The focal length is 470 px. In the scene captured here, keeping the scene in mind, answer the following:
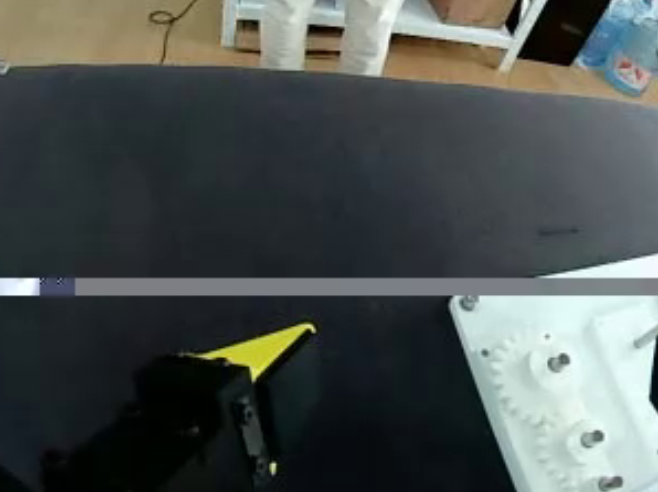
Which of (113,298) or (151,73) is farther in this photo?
(151,73)

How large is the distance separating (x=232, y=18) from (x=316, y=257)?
131.2 cm

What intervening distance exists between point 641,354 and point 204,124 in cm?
37.2

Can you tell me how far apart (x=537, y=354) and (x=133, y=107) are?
34.8cm

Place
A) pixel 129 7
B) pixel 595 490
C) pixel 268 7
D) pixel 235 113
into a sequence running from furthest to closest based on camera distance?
pixel 129 7
pixel 268 7
pixel 235 113
pixel 595 490

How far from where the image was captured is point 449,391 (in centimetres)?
27.0

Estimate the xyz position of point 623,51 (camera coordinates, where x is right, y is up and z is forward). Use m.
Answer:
(1.190, 0.798, 1.512)

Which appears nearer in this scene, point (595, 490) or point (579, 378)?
point (595, 490)

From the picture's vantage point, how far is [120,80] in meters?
0.353

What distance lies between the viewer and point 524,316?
11.64 inches

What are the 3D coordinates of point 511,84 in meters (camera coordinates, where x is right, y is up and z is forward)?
(0.662, 0.599, 1.554)

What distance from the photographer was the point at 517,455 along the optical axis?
0.803 ft

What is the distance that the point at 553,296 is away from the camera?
30.7cm

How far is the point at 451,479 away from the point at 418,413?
4.5 cm

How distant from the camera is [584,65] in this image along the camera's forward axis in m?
1.713

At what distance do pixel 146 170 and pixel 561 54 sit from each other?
183.5cm

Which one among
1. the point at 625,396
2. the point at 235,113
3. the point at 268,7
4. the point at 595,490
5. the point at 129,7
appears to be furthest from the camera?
the point at 129,7

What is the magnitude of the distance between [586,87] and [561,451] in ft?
6.013

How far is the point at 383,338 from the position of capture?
28.4 cm

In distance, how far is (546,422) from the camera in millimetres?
256

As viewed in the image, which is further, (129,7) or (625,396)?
(129,7)

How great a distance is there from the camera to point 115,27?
4.473 feet

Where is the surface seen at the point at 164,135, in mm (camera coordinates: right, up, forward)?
(-129, 76, 334)
